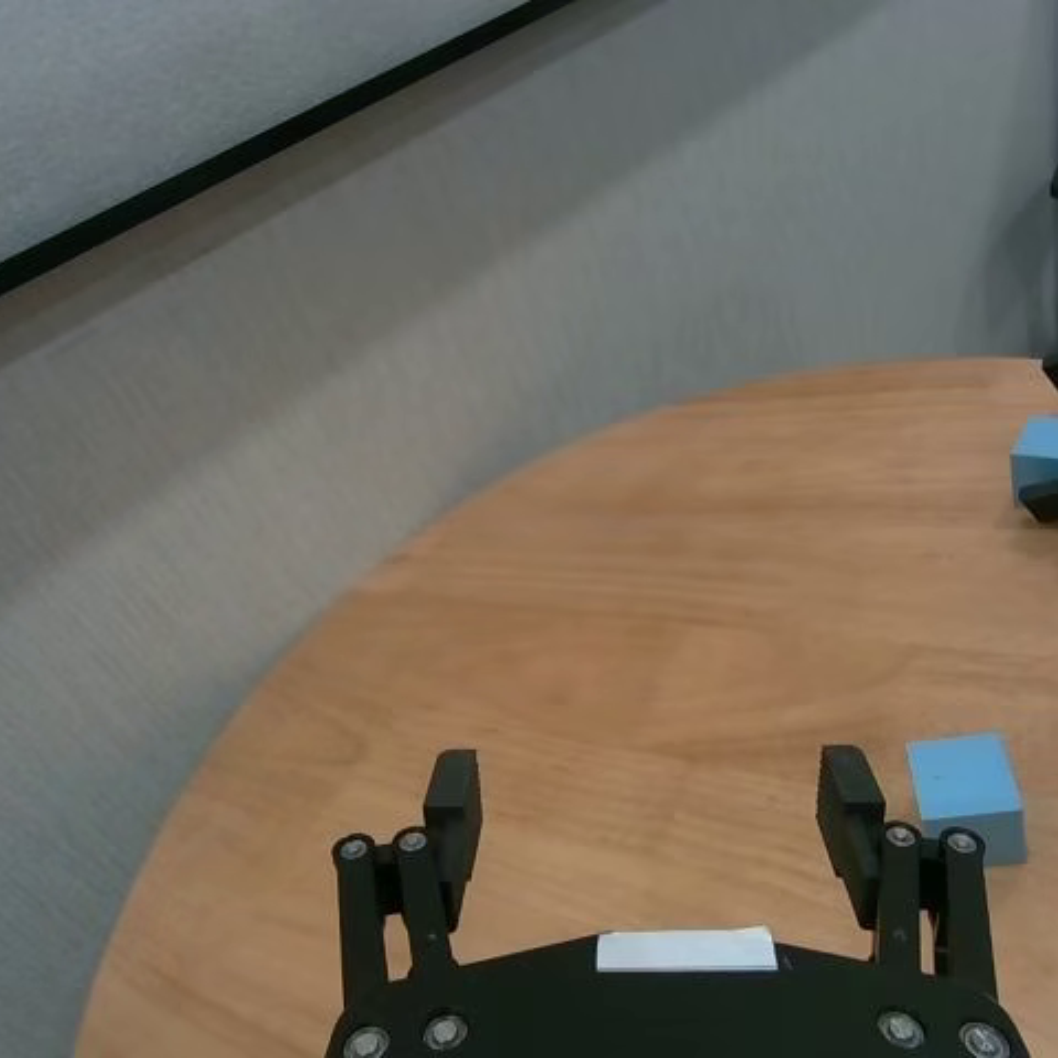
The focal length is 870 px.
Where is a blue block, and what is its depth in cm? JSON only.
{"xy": [964, 781], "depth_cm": 27.3}
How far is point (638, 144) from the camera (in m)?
0.649
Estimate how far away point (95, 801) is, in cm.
46.7
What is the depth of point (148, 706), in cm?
47.6
